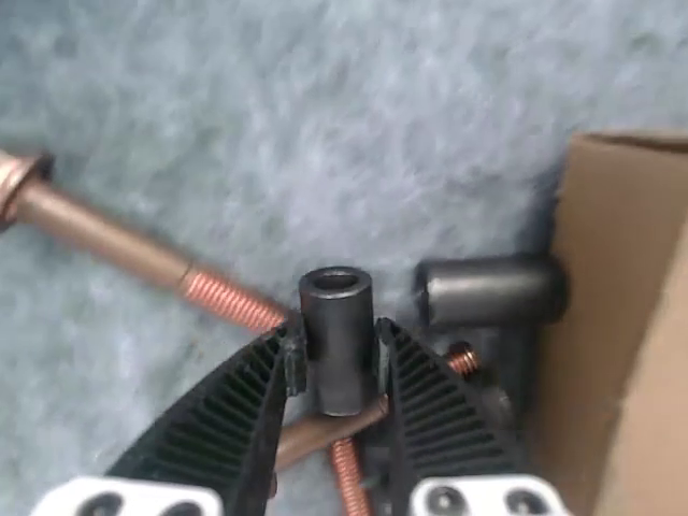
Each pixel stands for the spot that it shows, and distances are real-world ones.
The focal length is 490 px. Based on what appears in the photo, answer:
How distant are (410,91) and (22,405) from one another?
0.135m

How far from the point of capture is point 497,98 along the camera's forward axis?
0.123 meters

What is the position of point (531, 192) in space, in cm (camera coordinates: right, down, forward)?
(5.2, -1.7, 13.2)

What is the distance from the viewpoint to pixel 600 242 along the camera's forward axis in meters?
0.106

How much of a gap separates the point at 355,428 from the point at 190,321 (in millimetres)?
56

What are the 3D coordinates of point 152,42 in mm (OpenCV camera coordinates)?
(-42, -47, 109)

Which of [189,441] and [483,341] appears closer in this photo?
[189,441]

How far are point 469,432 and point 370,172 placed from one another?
67mm

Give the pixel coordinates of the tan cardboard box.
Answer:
(634,323)

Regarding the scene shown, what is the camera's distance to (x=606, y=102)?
126 mm

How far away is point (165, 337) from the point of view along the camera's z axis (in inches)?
5.23

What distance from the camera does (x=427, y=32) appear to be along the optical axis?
11.6 cm

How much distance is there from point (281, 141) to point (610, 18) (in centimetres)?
8.7

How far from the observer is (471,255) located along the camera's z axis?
0.134m

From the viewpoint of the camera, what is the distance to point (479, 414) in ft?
0.301

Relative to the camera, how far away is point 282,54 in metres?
0.113

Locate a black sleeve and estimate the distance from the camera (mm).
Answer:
(334, 334), 110 mm

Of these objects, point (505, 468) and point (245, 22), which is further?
point (245, 22)
